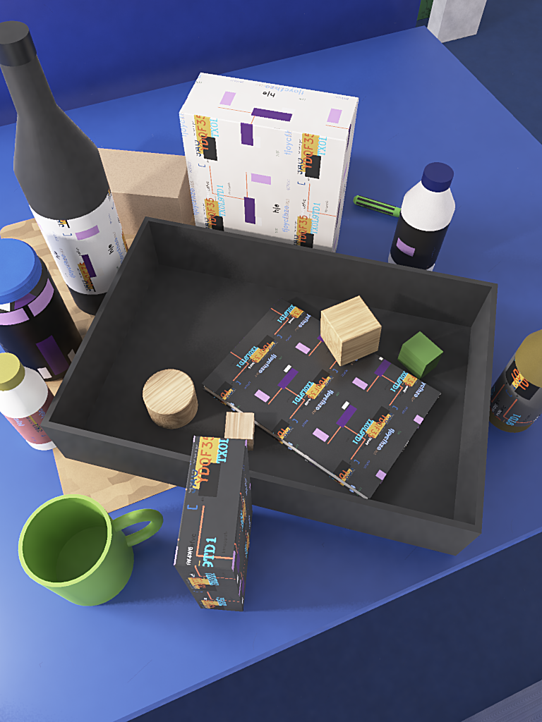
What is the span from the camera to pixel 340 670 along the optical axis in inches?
51.41

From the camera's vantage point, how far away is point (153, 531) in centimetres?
50.8

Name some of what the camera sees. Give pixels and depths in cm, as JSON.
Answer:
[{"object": "block", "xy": [241, 427], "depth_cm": 55.9}, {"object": "screwdriver", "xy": [377, 206], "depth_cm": 74.3}]

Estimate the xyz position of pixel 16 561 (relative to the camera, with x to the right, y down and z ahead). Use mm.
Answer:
(-228, 180, 525)

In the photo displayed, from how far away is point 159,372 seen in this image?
1.909 feet

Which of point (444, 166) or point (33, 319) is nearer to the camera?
point (33, 319)

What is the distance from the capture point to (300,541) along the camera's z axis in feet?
1.755

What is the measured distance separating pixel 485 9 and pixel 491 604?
8.650 ft

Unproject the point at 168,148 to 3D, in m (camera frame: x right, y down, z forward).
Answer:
(-0.143, -0.296, 0.815)

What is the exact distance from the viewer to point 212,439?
40.5 centimetres

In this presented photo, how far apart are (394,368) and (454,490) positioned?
13.6 centimetres

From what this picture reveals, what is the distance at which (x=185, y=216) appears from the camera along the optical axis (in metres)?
0.711

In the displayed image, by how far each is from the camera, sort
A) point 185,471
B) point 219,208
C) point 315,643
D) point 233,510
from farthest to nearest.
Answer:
point 315,643, point 219,208, point 185,471, point 233,510

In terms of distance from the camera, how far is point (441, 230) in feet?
2.062

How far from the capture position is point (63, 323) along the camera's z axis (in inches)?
22.53

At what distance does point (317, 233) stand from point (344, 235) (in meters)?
0.120

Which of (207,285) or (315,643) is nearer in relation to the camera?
(207,285)

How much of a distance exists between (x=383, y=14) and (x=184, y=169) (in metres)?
0.540
